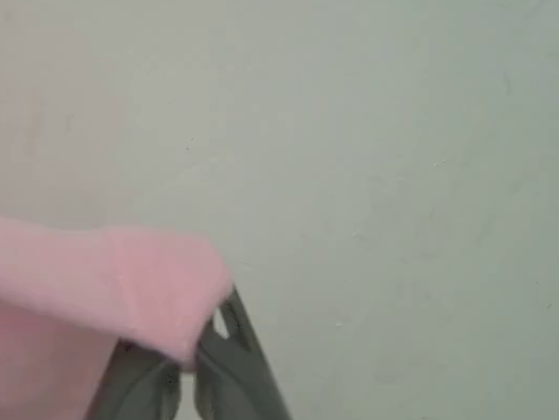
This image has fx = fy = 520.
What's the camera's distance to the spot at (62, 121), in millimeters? Around 255 mm
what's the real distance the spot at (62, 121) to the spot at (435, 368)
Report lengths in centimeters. Around 25.8 cm
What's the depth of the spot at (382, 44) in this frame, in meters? Around 0.252 m
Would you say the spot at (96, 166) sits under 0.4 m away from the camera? Yep
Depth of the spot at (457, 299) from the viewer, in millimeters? Around 311 mm
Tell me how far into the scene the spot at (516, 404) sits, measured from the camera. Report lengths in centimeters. Around 34.6 cm
